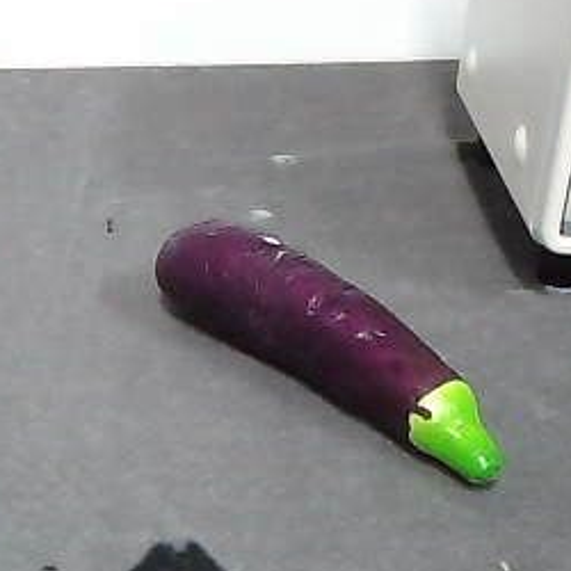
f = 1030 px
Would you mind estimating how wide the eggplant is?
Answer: 1.5 inches
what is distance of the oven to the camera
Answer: 15.1 inches
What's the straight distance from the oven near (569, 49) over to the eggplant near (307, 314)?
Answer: 5.5 inches
